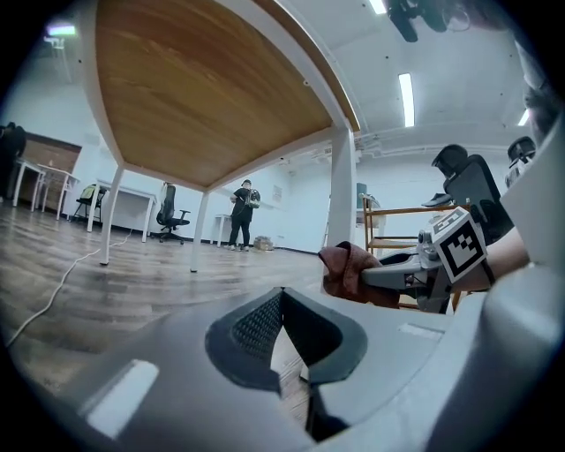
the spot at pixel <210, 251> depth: 2.0 m
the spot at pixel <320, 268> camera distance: 1.9 m
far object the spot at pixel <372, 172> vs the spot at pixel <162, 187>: the spot at pixel <372, 172>
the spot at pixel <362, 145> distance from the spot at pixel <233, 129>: 3.9 m
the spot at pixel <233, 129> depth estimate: 0.4 m
